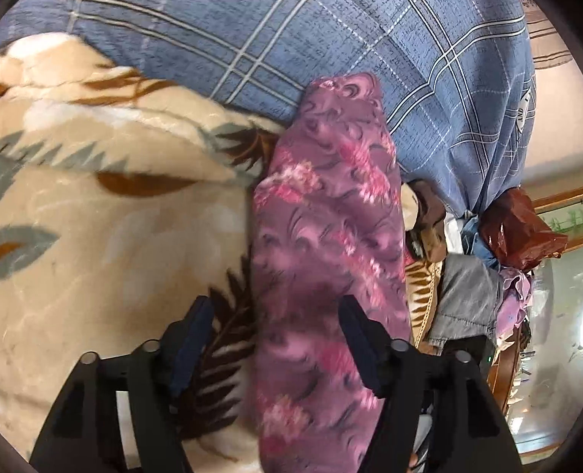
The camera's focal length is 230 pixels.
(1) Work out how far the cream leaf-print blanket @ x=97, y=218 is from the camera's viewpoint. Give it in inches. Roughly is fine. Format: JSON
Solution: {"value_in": 4}
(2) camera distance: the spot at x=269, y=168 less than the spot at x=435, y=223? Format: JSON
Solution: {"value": true}
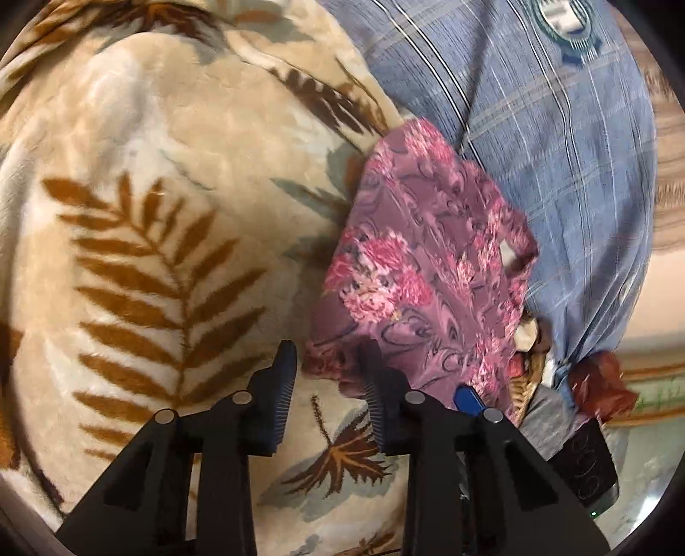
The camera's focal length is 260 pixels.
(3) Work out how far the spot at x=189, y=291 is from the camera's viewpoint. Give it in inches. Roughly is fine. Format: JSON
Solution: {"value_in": 5}
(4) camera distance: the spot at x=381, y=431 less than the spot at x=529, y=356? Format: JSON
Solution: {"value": true}
